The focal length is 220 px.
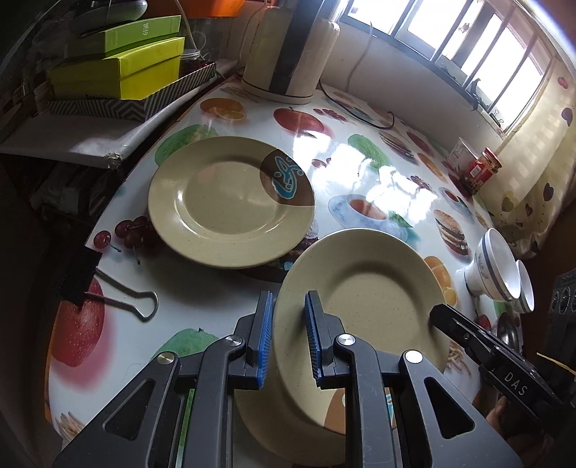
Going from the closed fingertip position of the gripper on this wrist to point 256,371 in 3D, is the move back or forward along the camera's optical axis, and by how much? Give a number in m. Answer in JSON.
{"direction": "back", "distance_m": 0.066}

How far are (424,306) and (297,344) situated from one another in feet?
0.354

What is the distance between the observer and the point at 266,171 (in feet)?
0.696

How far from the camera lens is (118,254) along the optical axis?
14.1 centimetres

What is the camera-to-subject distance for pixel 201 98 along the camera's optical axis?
0.282 m

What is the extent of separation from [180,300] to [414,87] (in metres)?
0.727

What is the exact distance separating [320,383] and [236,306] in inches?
4.03

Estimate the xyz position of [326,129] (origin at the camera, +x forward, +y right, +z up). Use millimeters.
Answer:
(320, 64, 180)

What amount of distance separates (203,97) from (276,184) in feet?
0.764

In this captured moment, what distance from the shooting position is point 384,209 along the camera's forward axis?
25.7cm

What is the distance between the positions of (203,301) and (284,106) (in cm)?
33.2

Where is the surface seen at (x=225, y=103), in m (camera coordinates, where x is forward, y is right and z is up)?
(0.285, -0.094, 0.214)

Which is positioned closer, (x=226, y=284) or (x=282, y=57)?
(x=226, y=284)

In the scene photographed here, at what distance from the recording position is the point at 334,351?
73mm

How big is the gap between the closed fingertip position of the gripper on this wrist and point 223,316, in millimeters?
51

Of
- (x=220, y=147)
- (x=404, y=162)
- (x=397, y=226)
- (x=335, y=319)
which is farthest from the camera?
(x=404, y=162)

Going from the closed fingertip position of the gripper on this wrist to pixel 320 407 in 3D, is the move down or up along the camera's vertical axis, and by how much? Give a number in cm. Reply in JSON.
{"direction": "down", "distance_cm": 5.5}

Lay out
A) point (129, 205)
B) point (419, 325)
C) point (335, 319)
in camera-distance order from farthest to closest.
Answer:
point (129, 205)
point (419, 325)
point (335, 319)

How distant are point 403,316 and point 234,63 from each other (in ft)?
2.092

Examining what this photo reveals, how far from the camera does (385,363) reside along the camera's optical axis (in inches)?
2.51

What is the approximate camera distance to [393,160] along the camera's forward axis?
0.341 metres

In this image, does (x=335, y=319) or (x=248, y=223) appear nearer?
(x=335, y=319)

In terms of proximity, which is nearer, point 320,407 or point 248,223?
point 320,407

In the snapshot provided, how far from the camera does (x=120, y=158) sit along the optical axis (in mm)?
197

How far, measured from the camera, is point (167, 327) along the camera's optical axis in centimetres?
13.0

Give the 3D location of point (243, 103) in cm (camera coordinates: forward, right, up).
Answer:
(29.9, -6.8, 22.0)

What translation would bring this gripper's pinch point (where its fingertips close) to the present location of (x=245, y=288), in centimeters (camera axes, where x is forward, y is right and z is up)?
(3.1, -3.0, 0.0)
